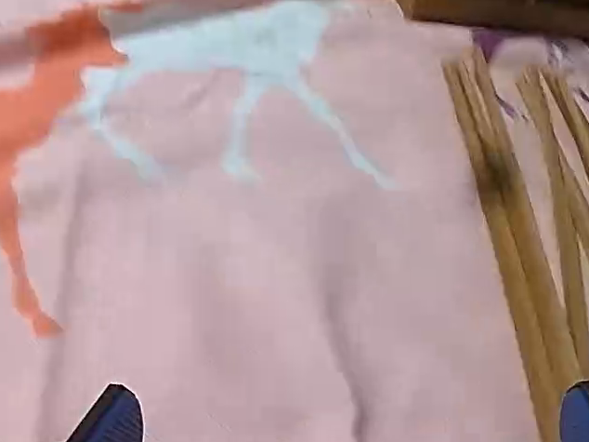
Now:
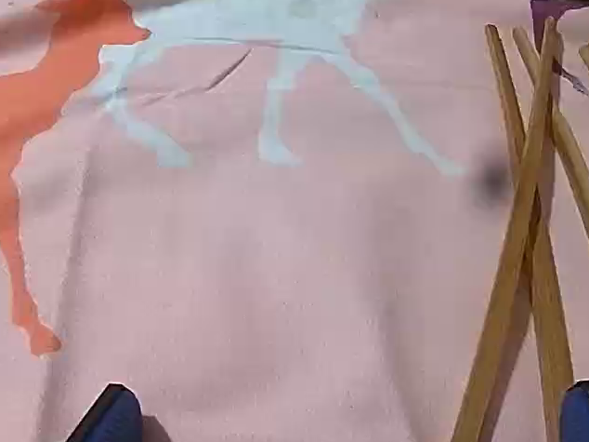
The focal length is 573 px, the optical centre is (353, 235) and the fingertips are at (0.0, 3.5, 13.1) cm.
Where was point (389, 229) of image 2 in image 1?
[341, 240]
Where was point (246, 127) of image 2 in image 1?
[214, 145]
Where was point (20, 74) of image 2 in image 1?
[11, 91]
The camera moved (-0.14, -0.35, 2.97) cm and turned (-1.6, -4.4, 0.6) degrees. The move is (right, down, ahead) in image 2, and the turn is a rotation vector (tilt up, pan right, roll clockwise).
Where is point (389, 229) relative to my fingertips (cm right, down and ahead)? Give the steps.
In image 1: (341, 240)
Lens distortion: small
Corrected for the turn = (341, 240) rotated by (1.6, 4.4, -0.6) degrees = (385, 224)
Shift in y = 224 − 229 = -5 px, too small to triangulate
Depth by eye ≈ 15.9 cm
Right of the camera = (x − centre x) × depth ÷ focal length = (389 − 353) × 15.9 ÷ 573 = 1.0 cm
Down from the camera = (y − centre y) × depth ÷ focal length = (229 − 235) × 15.9 ÷ 573 = -0.2 cm
Offset = (right, down, depth) − fingertips = (1.0, -0.2, 15.9) − (0.0, 3.5, 13.1) = (1.0, -3.7, 2.8) cm
Is that point where the fingertips would close? no
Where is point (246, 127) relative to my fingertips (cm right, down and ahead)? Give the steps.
In image 1: (214, 145)
Lens distortion: too large to triangulate
Depth by eye ≈ 18.4 cm
Right of the camera = (x − centre x) × depth ÷ focal length = (246 − 353) × 18.4 ÷ 573 = -3.4 cm
Down from the camera = (y − centre y) × depth ÷ focal length = (127 − 235) × 18.4 ÷ 573 = -3.5 cm
Offset = (right, down, depth) − fingertips = (-3.4, -3.5, 18.4) − (0.0, 3.5, 13.1) = (-3.4, -7.0, 5.3) cm
Is that point where the fingertips would close? no
